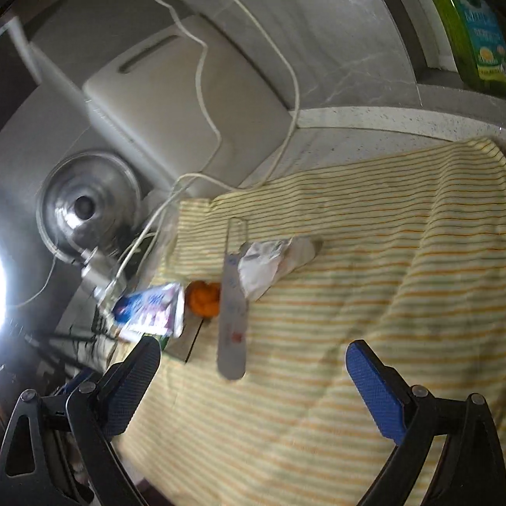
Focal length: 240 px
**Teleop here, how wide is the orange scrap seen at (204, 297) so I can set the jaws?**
around 0.038 m

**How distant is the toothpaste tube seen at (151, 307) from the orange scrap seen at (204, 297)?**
around 0.069 m

